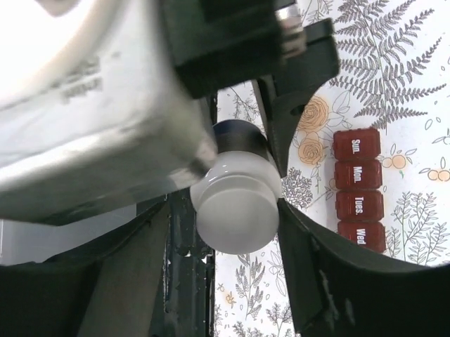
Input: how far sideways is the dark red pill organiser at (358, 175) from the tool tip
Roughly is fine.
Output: Right by 12 cm.
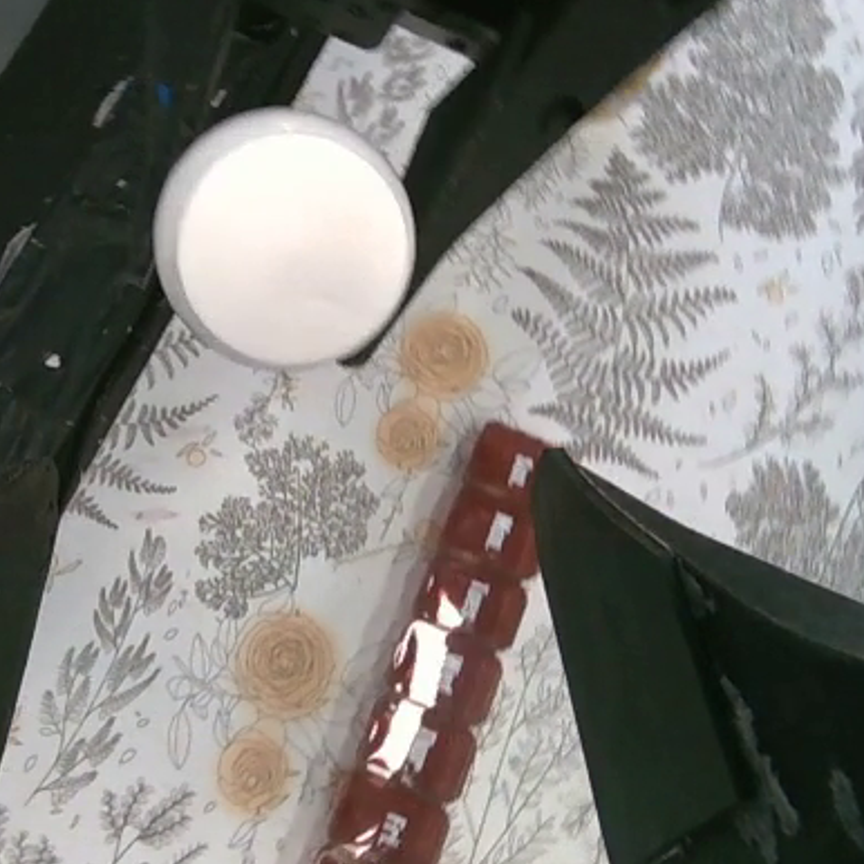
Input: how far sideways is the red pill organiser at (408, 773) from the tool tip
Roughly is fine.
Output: Right by 4 cm.
